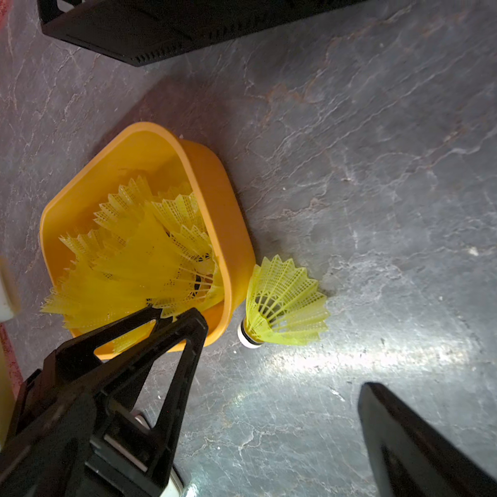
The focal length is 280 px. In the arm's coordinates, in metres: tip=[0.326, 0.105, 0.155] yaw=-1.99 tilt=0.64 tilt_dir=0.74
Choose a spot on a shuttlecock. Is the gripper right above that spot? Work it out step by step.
Shuttlecock: pixel (286, 311)
Spot straight below the gripper: (335, 278)
Gap right in the picture ≈ -0.027 m
Gap up in the picture ≈ -0.024 m
Picture right, in the arm's axes = (cos(yaw), sin(yaw)) = (cos(-1.99), sin(-1.99)) = (-0.407, -0.913)
Picture up, in the arm's axes = (-sin(yaw), cos(yaw)) = (0.913, -0.407)
Move = gap right × picture right + gap up × picture up = -0.027 × (-0.407, -0.913) + (-0.024) × (0.913, -0.407) = (-0.011, 0.034) m
New position = tip + move = (0.326, 0.105) + (-0.011, 0.034) = (0.315, 0.139) m
Length of the move = √((-0.011)² + 0.034²) = 0.036 m
Lined up (within 0.02 m)? 0.036 ≥ 0.02, so no
